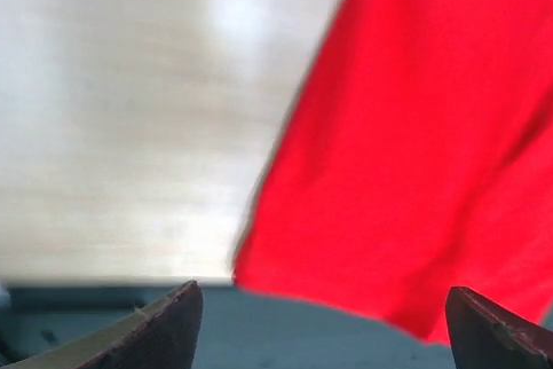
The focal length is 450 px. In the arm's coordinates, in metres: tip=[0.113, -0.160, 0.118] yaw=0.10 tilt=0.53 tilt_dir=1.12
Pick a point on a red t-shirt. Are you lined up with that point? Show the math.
Red t-shirt: pixel (474, 148)
Spot straight below the gripper: (270, 194)
Gap right in the picture ~ 0.123 m
Gap up in the picture ~ 0.017 m
Picture right, in the arm's axes = (cos(yaw), sin(yaw)) = (cos(0.10), sin(0.10)) = (0.995, 0.100)
Picture up, in the arm's axes = (-sin(yaw), cos(yaw)) = (-0.100, 0.995)
Move = gap right * picture right + gap up * picture up = 0.123 * (0.995, 0.100) + 0.017 * (-0.100, 0.995) = (0.121, 0.029) m
New position = tip + move = (0.113, -0.160) + (0.121, 0.029) = (0.234, -0.131) m
Length of the move = sqrt(0.121**2 + 0.029**2) = 0.124 m
Lined up (within 0.02 m)? 0.124 >= 0.02, so no
